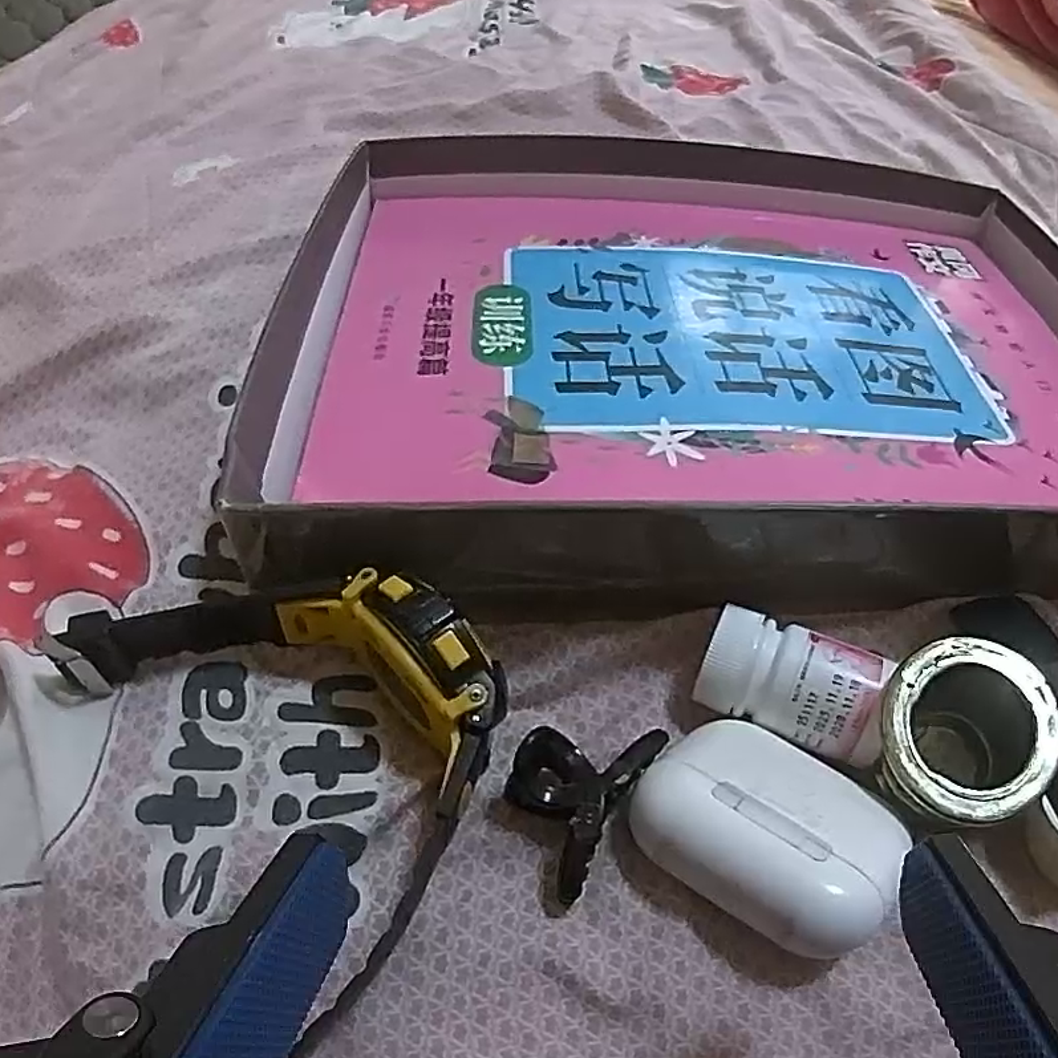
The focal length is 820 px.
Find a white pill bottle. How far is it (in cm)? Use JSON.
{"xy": [779, 672], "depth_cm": 18.4}
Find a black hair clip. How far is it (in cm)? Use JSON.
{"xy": [574, 785], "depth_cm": 16.9}
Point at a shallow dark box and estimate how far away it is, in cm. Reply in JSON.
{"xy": [726, 552], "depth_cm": 19.0}
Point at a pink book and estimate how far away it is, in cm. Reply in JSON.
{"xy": [726, 353], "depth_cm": 26.2}
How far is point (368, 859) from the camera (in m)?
0.159
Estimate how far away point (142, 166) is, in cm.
31.6
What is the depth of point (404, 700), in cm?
17.4
